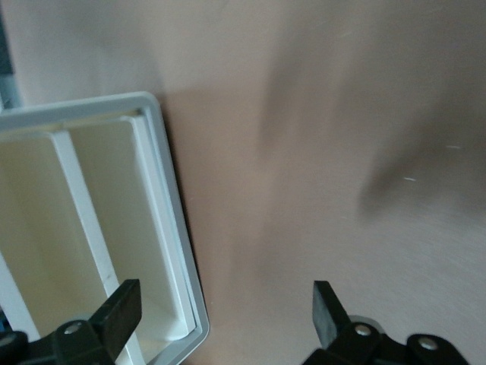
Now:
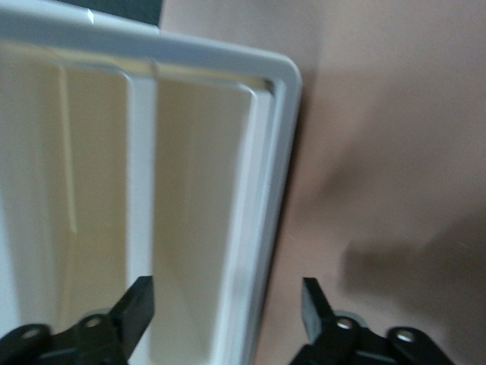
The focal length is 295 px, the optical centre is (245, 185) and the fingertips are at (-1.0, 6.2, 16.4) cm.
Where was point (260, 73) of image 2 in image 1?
[131, 107]
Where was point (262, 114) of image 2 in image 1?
[142, 130]
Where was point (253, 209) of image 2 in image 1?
[160, 193]
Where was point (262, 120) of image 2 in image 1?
[143, 134]
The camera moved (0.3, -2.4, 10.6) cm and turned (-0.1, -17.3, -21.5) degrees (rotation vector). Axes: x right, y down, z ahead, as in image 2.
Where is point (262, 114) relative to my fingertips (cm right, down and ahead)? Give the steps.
Same point in image 1: (142, 130)
Lens distortion: small
With the camera's turn undone = (142, 130) rotated by (0.1, 17.3, 21.5) degrees = (259, 116)
Shift in x = 259 − 262 = -3 px, too small to triangulate
Depth by eye ≈ 17.6 cm
Right of the camera = (x − centre x) × depth / focal length = (262 − 245) × 17.6 / 295 = 1.0 cm
Down from the camera = (y − centre y) × depth / focal length = (114 − 185) × 17.6 / 295 = -4.2 cm
From the fingertips = (right, down, depth) − fingertips = (1.0, -4.2, 17.6) − (-1.0, 6.2, 16.4) = (2.0, -10.4, 1.2) cm
Between the fingers? no
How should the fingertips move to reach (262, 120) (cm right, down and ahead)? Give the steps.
Same point in image 1: (143, 134)
Lens distortion: small
With the camera's turn undone = (143, 134) rotated by (0.1, 17.3, 21.5) degrees = (258, 120)
Shift in x = 258 − 262 = -4 px, too small to triangulate
Depth by eye ≈ 17.8 cm
Right of the camera = (x − centre x) × depth / focal length = (262 − 245) × 17.8 / 295 = 1.0 cm
Down from the camera = (y − centre y) × depth / focal length = (120 − 185) × 17.8 / 295 = -3.9 cm
From the fingertips = (right, down, depth) − fingertips = (1.0, -3.9, 17.8) − (-1.0, 6.2, 16.4) = (2.0, -10.1, 1.4) cm
Between the fingers? no
